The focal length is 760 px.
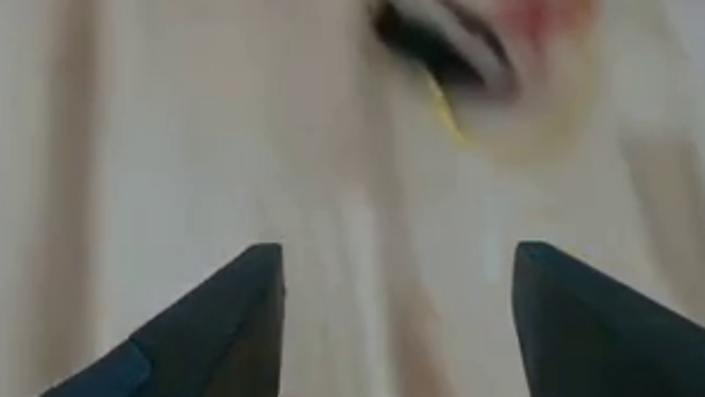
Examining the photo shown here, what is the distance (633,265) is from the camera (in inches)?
10.08

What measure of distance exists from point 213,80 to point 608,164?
142 millimetres

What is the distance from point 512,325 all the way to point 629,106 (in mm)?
99

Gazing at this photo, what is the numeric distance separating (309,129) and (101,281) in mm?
83

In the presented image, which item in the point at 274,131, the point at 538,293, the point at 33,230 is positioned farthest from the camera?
the point at 274,131

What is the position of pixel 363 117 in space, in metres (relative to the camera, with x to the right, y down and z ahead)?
(0.004, -0.028, 0.262)

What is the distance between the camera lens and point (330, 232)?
0.244 meters

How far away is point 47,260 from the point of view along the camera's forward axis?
226 mm

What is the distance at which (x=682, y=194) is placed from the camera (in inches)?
10.63

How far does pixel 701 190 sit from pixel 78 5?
0.231 meters

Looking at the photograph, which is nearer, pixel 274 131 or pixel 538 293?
pixel 538 293

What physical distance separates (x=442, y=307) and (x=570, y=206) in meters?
0.060

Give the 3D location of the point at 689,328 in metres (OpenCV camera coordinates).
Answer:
(0.035, 0.013, 0.079)

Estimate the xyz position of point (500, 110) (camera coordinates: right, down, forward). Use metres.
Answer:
(0.053, -0.032, 0.272)

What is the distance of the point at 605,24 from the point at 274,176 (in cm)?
14.7

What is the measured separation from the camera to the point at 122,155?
24.3 cm

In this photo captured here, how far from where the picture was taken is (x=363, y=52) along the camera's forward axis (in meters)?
0.273

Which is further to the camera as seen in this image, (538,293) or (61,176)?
(61,176)

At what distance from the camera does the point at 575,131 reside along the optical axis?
0.273m

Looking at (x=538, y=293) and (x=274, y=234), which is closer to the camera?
(x=538, y=293)

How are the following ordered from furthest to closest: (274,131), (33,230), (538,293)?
(274,131) → (33,230) → (538,293)

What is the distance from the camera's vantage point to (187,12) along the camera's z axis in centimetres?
26.9

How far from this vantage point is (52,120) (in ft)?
0.801
